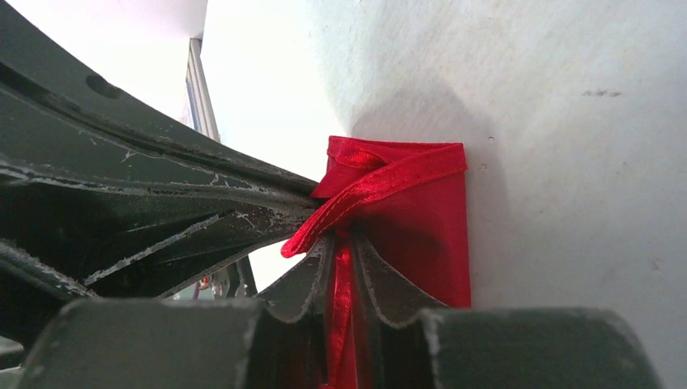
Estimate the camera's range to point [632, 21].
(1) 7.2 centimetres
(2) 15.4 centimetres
(1) 7.2 centimetres
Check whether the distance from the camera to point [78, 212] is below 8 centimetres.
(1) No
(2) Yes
(1) No
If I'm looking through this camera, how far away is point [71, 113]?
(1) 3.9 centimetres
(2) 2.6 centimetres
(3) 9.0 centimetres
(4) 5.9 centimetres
(3) 9.0 centimetres
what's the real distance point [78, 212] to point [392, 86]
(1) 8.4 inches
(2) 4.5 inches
(2) 4.5 inches
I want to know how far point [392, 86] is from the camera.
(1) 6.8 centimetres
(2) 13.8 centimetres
(2) 13.8 centimetres
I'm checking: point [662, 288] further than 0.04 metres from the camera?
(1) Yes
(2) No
(1) Yes
